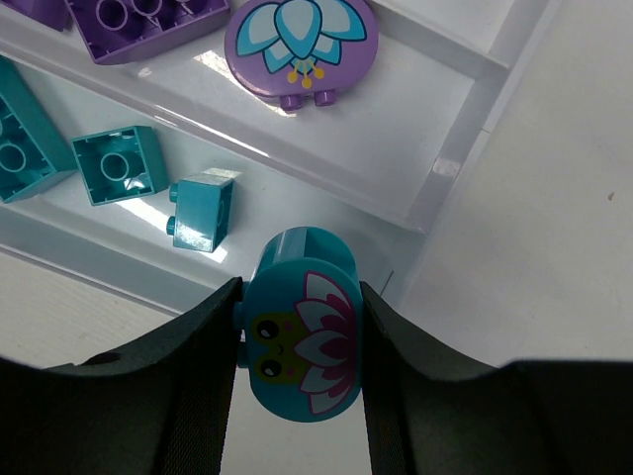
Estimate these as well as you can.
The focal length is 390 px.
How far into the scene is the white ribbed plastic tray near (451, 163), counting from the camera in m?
about 0.178 meters
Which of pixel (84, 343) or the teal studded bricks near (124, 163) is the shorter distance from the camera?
the teal studded bricks near (124, 163)
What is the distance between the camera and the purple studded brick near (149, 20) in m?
about 0.171 meters
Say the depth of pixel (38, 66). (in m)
about 0.180 meters
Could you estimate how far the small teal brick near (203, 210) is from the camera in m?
about 0.173 meters
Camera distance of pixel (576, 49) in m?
about 0.188 meters
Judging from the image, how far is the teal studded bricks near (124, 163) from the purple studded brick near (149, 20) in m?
about 0.065 meters
